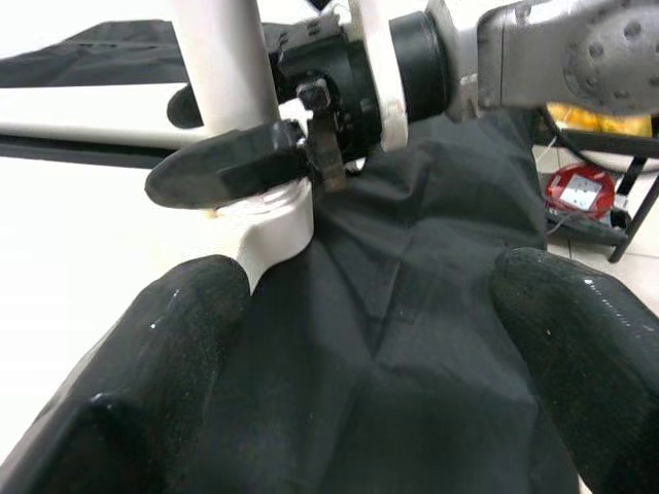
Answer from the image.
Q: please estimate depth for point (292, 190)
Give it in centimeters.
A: 21.1
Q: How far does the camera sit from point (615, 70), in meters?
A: 0.155
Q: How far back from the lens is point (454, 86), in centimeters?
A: 17.9
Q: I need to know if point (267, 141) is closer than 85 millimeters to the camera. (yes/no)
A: no
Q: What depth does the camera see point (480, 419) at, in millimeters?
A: 176
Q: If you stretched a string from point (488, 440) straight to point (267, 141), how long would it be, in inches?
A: 5.8
